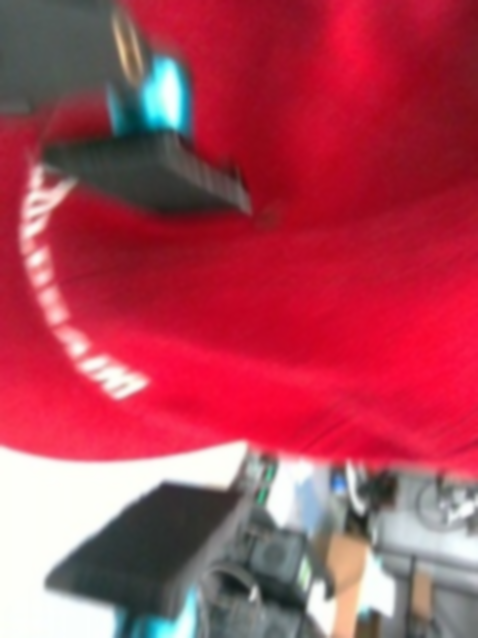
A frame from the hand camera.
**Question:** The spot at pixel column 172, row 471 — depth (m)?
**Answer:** About 0.43 m.

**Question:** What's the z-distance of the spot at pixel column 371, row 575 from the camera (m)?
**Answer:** About 2.39 m.

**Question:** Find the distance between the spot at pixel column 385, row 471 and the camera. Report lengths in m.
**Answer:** About 3.01 m.

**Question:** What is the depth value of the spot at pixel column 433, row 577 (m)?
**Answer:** About 2.75 m.

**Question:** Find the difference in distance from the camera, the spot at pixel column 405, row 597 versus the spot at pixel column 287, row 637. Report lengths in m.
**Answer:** About 1.22 m.

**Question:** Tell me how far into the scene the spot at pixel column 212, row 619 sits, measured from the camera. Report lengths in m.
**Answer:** About 1.55 m.

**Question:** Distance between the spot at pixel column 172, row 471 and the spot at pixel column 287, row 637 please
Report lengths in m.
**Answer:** About 1.35 m.

